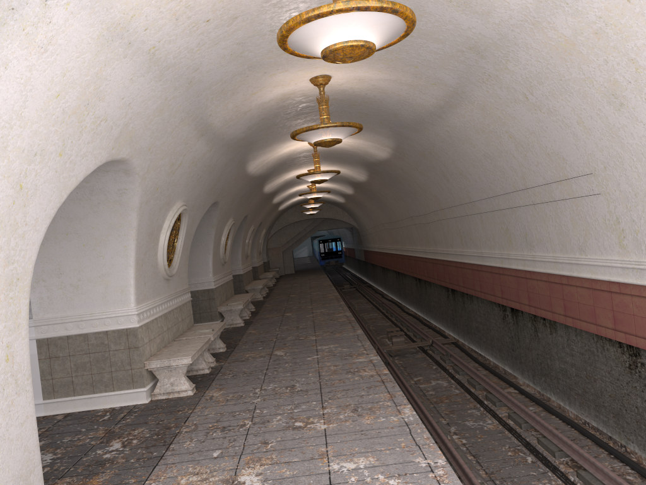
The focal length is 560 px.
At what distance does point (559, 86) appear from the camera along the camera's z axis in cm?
551

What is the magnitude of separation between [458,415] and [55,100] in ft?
23.6

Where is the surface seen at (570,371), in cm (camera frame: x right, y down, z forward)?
(343, 178, 775)

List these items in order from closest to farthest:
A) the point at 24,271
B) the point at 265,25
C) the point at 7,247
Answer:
the point at 7,247
the point at 24,271
the point at 265,25

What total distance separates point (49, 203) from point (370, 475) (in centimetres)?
330

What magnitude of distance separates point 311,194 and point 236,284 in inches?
174

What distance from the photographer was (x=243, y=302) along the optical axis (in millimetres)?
13651

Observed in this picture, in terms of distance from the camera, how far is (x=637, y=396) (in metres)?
6.17

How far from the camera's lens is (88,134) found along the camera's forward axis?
4.65m

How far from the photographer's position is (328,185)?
22258 millimetres

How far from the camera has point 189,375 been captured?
27.7 feet

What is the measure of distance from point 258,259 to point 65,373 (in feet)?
62.5

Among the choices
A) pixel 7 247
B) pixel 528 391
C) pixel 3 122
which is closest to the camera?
pixel 3 122

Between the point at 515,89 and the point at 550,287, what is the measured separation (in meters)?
3.03

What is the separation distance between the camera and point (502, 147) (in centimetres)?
771

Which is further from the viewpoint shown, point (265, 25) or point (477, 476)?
point (477, 476)

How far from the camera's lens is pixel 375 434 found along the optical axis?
5.06 meters

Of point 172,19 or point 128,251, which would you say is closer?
point 172,19

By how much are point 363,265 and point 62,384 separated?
28606mm

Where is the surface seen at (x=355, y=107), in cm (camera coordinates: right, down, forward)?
(55, -227, 945)

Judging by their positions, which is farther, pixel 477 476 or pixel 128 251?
pixel 128 251

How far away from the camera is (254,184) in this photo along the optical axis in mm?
14650

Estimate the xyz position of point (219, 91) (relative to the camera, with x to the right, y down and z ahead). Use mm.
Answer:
(-1219, -1768, 6572)
